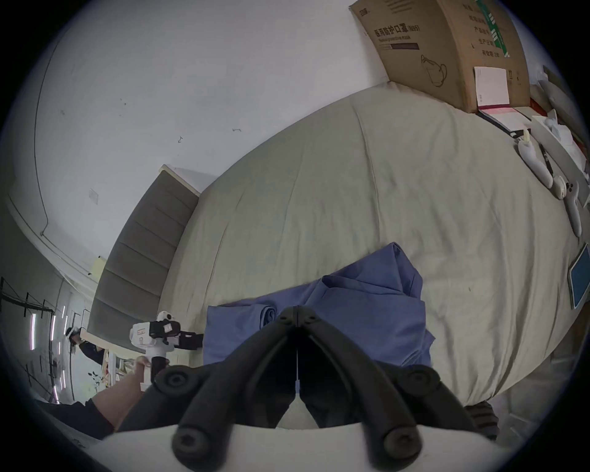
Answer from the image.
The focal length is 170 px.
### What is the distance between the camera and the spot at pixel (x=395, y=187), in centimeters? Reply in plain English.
The spot at pixel (x=395, y=187) appears at a camera distance of 29.7 centimeters.

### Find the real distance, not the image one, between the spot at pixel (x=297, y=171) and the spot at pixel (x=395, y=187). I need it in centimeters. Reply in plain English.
Going straight from the spot at pixel (x=297, y=171) to the spot at pixel (x=395, y=187) covers 31.1 centimeters.

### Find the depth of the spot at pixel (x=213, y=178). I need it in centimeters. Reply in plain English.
The range from the camera to the spot at pixel (x=213, y=178) is 114.8 centimeters.

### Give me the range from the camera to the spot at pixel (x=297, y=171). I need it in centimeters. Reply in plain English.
Along the camera's viewing axis, the spot at pixel (x=297, y=171) is 52.0 centimeters out.

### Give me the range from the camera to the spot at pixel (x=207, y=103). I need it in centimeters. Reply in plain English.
Looking through the camera, the spot at pixel (x=207, y=103) is about 71.8 centimeters away.

